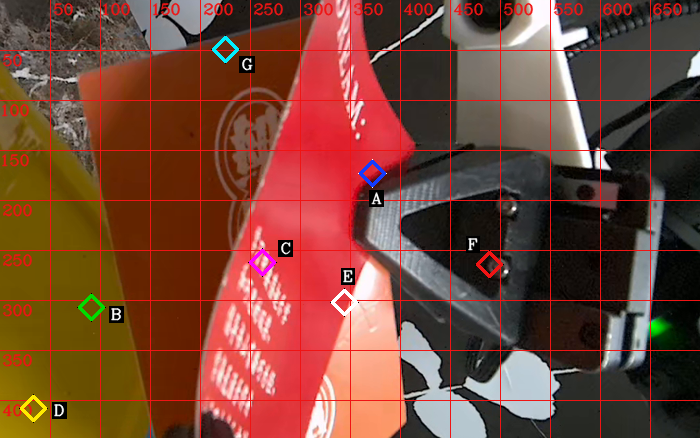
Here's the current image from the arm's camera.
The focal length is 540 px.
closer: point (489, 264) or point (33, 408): point (33, 408)
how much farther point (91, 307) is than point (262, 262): 1.7 in
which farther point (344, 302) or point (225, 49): point (344, 302)
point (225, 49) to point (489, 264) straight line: 4.5 in
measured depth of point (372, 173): 7.1 in
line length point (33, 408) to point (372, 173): 4.6 in
